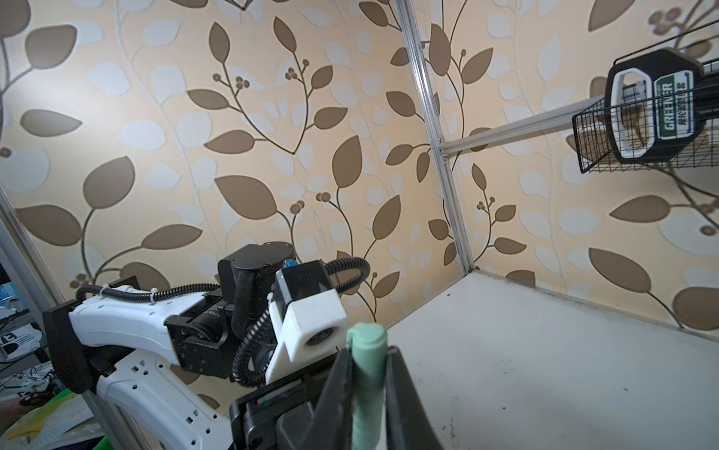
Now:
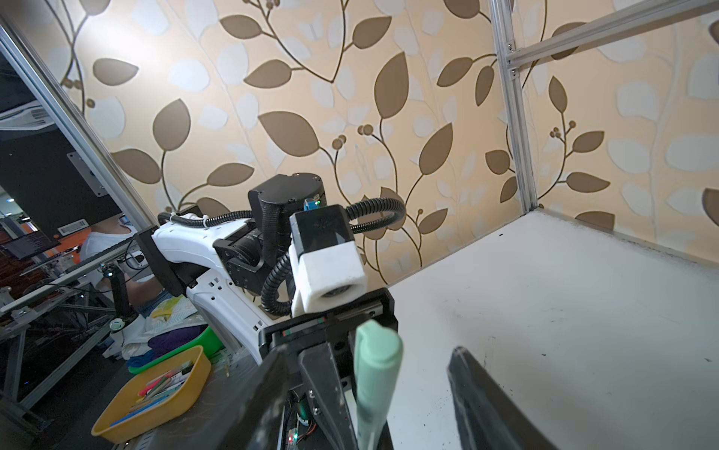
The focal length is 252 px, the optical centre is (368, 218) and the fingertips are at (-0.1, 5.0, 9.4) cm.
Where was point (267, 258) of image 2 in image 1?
[236, 328]
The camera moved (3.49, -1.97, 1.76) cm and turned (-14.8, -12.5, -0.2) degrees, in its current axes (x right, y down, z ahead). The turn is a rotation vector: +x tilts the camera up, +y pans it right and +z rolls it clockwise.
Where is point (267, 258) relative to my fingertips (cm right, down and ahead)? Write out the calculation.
In image 1: (236, 328)
Lens distortion: small
Without the rotation = (236, 328) rotated by (14.8, 12.5, 0.2) degrees = (306, 251)
Parallax in x = 306 − 267 = 39 px
Pixels from centre = 306 − 368 = -62 px
Depth = (focal length × move right − pixels from centre × move ahead) ÷ parallax = (252 × 3.49 − (-62) × 1.76) ÷ 39 = (879.48 − (-109.12)) ÷ 39 = 988.6 ÷ 39 = 25.3 cm
Right of the camera ≈ -10.2 cm
Down from the camera ≈ 3.8 cm
Offset = (right, down, depth) − fingertips = (-10.2, 3.8, 25.3) − (-0.1, 5.0, 9.4) = (-10.1, -1.2, 15.9) cm
Between the fingers? no
